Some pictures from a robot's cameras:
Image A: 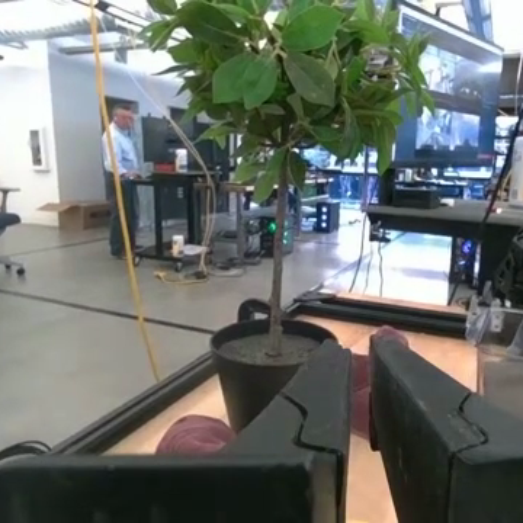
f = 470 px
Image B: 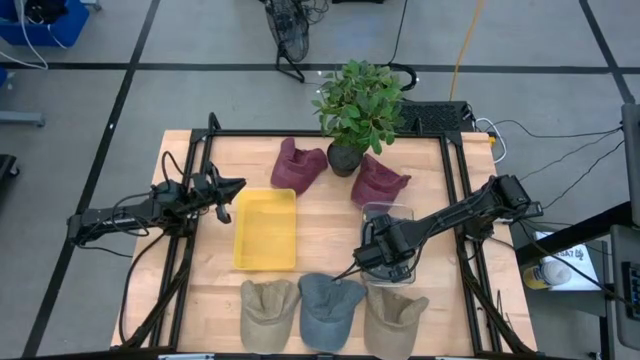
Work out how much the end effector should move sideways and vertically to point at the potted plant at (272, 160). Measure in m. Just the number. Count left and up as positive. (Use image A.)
+0.046, +0.002
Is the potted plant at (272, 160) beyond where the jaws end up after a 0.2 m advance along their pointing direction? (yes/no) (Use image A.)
yes
